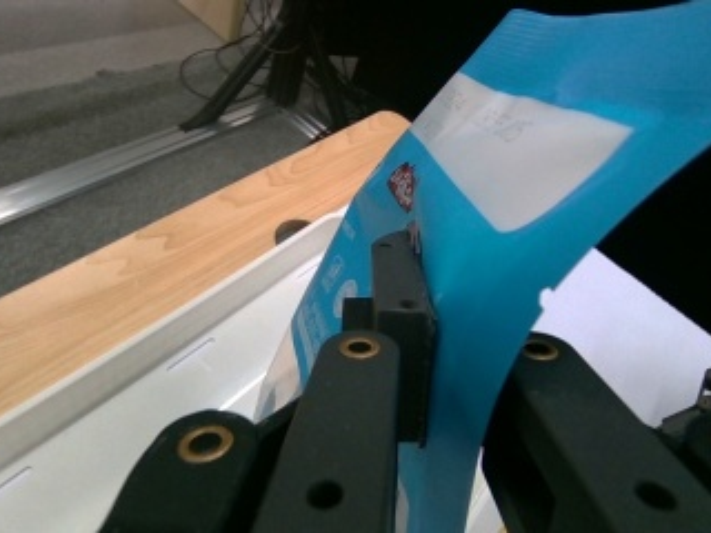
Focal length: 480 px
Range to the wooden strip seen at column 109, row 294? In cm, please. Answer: 34.2
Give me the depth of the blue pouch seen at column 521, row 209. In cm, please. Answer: 8.0
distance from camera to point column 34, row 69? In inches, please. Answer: 55.5
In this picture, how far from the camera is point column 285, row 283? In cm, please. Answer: 36.6
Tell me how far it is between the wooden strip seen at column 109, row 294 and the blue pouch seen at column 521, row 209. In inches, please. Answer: 13.0
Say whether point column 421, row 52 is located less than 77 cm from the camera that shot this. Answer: no
